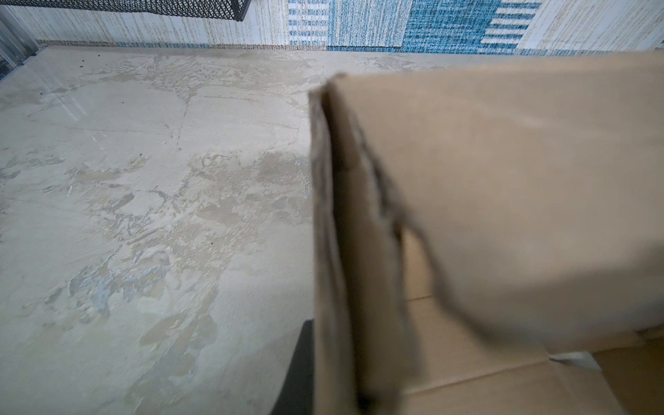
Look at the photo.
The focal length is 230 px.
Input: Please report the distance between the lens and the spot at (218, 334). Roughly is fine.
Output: about 16 cm
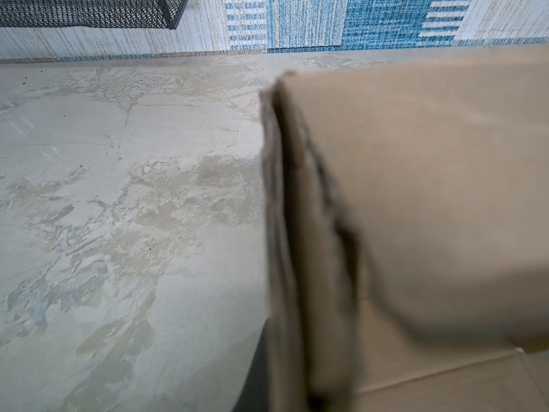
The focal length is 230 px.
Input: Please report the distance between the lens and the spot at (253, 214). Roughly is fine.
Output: about 21 cm
